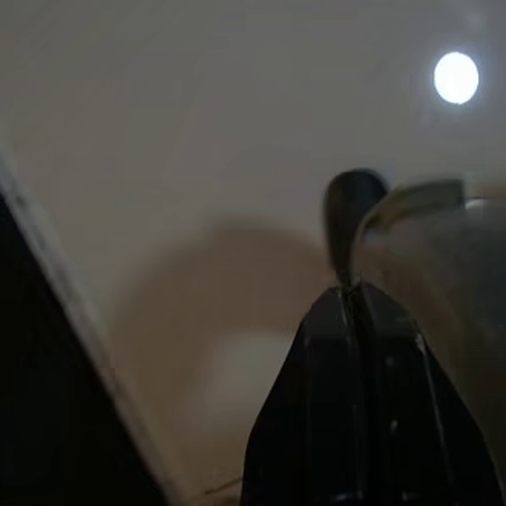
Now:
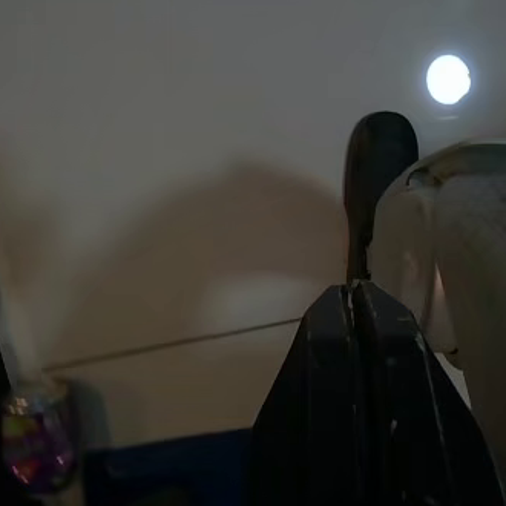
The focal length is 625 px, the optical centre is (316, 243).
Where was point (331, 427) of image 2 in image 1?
on the gripper
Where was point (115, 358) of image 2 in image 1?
hidden
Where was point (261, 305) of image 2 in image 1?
hidden
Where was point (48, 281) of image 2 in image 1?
[186, 412]
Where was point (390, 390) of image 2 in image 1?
on the gripper
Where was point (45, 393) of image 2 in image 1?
out of view
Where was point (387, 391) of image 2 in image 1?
on the gripper
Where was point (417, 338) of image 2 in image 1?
on the gripper
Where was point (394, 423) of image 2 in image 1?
on the gripper
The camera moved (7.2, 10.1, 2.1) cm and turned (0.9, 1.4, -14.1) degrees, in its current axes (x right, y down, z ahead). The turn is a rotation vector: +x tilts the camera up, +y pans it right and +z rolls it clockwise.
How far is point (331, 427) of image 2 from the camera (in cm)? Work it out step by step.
Same point in image 1: it moves with the camera, so can't triangulate
Estimated depth ≈ 7.4 cm
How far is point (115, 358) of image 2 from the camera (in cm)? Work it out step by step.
Same point in image 1: hidden, so can't triangulate
Estimated depth ≈ 59.8 cm
